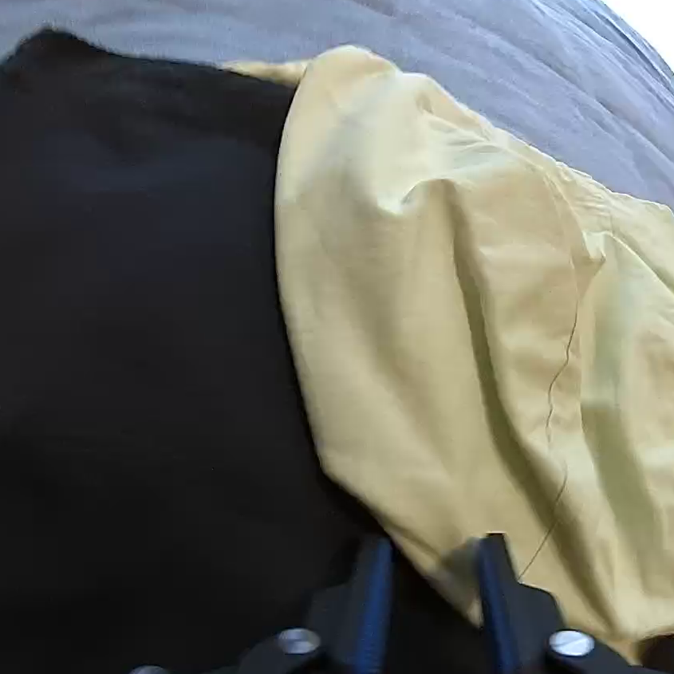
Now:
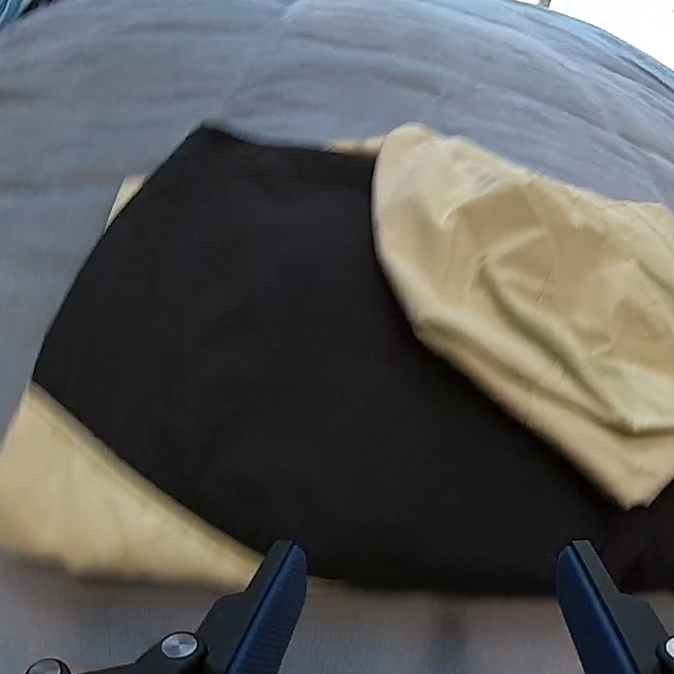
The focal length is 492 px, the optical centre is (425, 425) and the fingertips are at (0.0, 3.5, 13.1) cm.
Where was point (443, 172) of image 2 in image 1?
[400, 125]
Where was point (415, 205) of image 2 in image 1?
[353, 177]
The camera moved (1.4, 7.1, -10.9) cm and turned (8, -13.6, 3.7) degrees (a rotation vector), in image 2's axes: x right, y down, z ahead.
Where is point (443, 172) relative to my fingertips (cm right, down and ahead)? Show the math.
In image 1: (400, 125)
Lens distortion: too large to triangulate
Estimated depth ≈ 27.2 cm
Right of the camera ≈ 1.1 cm
Down from the camera ≈ -15.5 cm
Offset = (right, down, depth) − fingertips = (1.1, -15.5, 27.2) − (0.0, 3.5, 13.1) = (1.1, -19.0, 14.1) cm
If I closed now, would that point be between the fingertips? no
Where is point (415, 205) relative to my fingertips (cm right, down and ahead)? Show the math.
In image 1: (353, 177)
Lens distortion: too large to triangulate
Estimated depth ≈ 25.3 cm
Right of the camera ≈ -0.5 cm
Down from the camera ≈ -12.2 cm
Offset = (right, down, depth) − fingertips = (-0.5, -12.2, 25.3) − (0.0, 3.5, 13.1) = (-0.5, -15.7, 12.2) cm
If I closed now, would that point be between the fingertips? no
